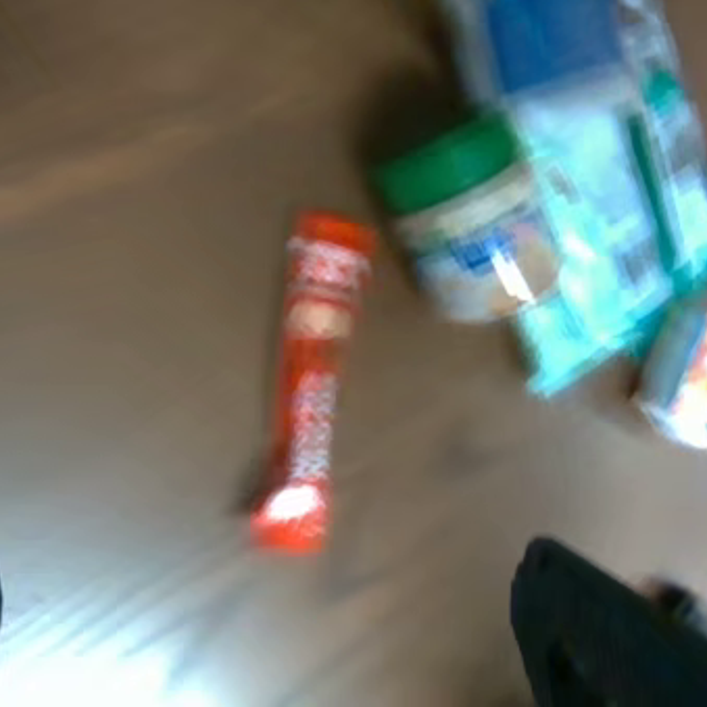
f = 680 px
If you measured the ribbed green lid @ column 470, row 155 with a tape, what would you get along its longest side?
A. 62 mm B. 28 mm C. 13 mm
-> A
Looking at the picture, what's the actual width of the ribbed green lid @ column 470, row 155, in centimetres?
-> 2.4 cm
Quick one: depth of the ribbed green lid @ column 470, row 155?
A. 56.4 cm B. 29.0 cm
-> B
